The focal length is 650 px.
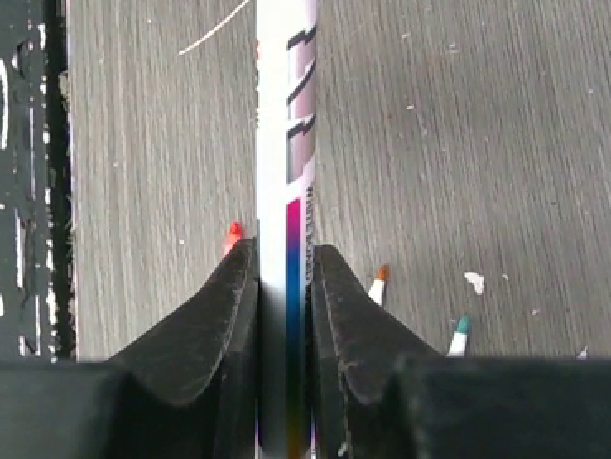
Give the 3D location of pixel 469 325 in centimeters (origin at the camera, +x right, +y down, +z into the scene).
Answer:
(7.0, 4.1, 28.4)

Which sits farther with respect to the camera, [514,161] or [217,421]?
[514,161]

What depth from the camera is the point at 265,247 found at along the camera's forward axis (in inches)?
4.51

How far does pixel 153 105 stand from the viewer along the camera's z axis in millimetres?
322

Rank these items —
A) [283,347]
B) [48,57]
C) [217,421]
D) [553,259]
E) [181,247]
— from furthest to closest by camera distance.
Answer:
[48,57] → [181,247] → [553,259] → [283,347] → [217,421]

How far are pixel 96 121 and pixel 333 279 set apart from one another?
246mm

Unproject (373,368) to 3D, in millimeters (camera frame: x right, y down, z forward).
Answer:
(8, 16, 78)

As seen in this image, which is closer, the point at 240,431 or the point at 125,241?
the point at 240,431

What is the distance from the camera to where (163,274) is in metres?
0.31

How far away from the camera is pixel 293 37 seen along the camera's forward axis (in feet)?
0.34

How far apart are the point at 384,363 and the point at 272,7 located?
58 millimetres

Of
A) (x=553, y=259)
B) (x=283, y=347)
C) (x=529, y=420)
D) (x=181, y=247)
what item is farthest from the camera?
(x=181, y=247)

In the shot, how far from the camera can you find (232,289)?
0.11 m

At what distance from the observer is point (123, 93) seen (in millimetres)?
325

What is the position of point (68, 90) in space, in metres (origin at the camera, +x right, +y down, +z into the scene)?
(-0.124, -0.073, 0.333)

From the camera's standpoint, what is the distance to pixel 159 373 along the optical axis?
0.08 metres

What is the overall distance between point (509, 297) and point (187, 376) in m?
0.23

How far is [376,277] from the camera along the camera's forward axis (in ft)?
0.95

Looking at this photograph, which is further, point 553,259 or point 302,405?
point 553,259

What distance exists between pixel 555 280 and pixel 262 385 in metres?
0.19

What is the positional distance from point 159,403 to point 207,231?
270mm

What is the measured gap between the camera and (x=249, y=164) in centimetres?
30.9

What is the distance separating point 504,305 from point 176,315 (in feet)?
0.69
